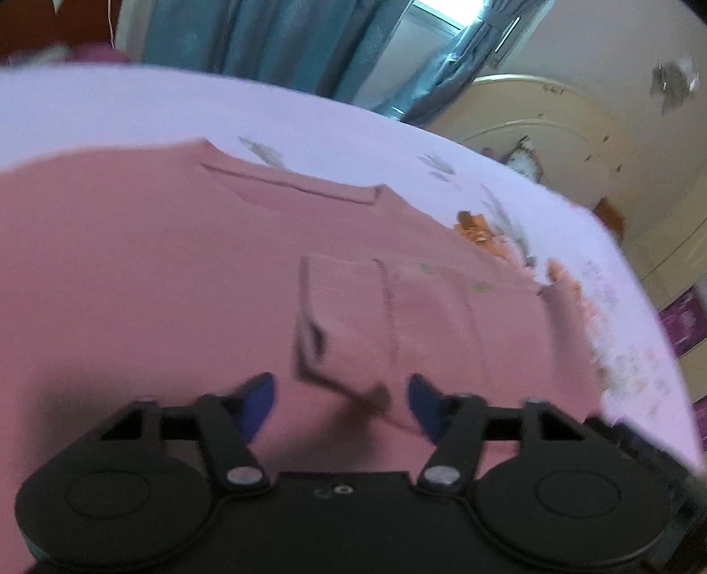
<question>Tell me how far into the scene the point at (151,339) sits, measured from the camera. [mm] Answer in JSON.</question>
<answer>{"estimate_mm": 138}</answer>
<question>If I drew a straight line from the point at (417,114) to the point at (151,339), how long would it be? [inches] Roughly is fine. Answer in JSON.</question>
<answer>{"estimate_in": 50}</answer>
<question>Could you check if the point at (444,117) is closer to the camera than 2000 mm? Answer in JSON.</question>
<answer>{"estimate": true}</answer>
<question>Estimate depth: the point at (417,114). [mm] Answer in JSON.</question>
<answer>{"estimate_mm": 1152}</answer>
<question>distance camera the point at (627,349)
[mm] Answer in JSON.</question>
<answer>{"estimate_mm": 390}</answer>
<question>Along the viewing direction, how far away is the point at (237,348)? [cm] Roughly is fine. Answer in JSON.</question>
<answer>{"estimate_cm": 16}</answer>
